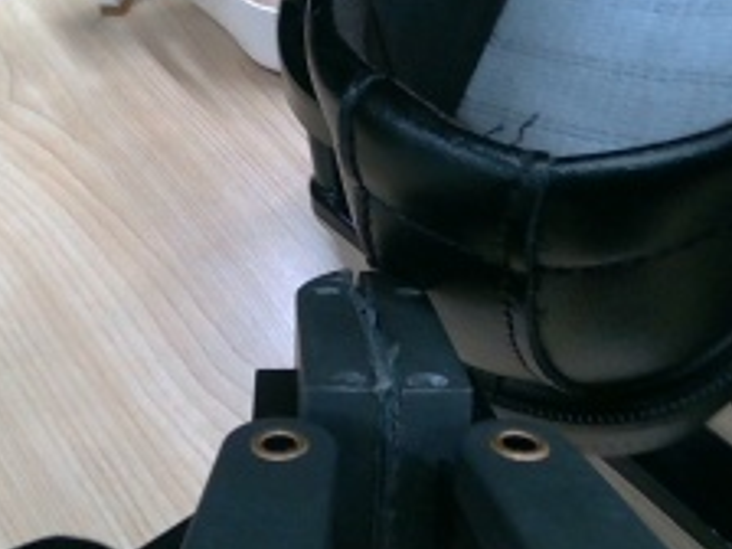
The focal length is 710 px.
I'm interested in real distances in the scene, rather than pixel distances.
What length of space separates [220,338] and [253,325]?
0.047 feet

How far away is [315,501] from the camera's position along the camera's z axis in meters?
0.07

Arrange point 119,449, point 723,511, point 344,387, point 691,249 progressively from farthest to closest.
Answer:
point 119,449 > point 723,511 > point 691,249 > point 344,387

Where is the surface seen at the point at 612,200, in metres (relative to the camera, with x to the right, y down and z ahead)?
(0.026, -0.008, 0.080)

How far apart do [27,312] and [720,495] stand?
27.1 centimetres

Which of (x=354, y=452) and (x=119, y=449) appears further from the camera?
(x=119, y=449)

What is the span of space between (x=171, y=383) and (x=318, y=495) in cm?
22.2

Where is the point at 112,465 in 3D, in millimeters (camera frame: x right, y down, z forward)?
(-96, 72, 258)

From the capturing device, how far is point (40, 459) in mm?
261

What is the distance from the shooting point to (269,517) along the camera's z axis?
0.203 ft

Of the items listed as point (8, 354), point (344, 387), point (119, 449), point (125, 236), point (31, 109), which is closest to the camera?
point (344, 387)

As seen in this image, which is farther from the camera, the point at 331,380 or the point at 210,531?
the point at 331,380

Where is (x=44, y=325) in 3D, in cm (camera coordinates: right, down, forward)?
(-13.8, 2.2, 29.2)

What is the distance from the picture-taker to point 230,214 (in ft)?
1.04

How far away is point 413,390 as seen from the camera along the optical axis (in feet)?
0.27

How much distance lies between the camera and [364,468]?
82mm

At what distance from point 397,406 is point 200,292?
0.23 metres

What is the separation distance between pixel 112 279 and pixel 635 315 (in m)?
0.25

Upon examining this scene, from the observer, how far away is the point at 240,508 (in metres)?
0.06

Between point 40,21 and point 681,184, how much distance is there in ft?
1.36

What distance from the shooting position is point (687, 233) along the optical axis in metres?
0.10

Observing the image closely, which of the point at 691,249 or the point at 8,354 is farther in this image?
the point at 8,354

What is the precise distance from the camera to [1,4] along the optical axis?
1.354 feet
